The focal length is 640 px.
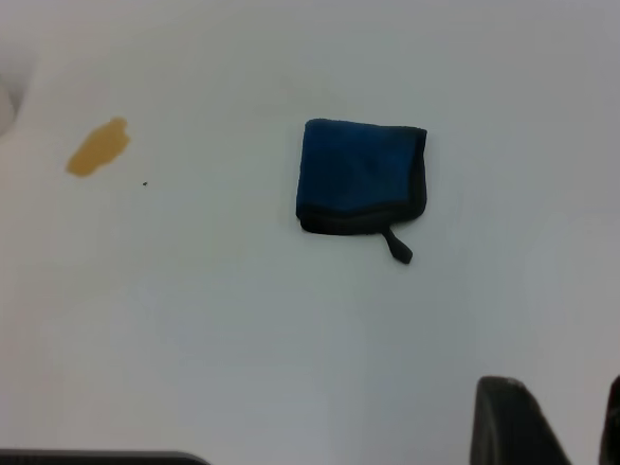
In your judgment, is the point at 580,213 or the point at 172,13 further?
the point at 172,13

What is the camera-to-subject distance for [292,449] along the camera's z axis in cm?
46.8

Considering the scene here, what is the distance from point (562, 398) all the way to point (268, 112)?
37.5 cm

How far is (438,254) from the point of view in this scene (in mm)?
554

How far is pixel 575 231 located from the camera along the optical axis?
564 millimetres

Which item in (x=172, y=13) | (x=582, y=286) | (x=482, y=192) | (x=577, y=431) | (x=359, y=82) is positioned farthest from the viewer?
(x=172, y=13)

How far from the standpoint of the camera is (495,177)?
598 millimetres

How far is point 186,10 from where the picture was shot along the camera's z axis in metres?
0.736

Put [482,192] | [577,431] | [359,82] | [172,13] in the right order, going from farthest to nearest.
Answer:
[172,13], [359,82], [482,192], [577,431]

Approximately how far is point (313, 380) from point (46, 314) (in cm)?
22.9

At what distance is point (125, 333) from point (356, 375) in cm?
18.9

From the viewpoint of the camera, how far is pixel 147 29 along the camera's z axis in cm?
72.1

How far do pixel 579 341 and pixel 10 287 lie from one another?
0.468 m

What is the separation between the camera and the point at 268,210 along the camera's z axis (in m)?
0.585

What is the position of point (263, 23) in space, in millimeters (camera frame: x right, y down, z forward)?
(-51, -231, 720)

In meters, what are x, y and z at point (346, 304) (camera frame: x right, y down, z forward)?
(0.030, 0.060, 0.531)

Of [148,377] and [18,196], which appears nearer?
[148,377]

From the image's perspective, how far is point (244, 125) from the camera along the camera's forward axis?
0.641m

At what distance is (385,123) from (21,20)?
429 mm

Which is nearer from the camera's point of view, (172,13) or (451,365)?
(451,365)

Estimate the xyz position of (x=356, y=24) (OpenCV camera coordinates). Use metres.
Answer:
(0.050, -0.228, 0.715)

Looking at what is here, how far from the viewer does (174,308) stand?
53.3cm

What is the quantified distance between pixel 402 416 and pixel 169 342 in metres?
0.192
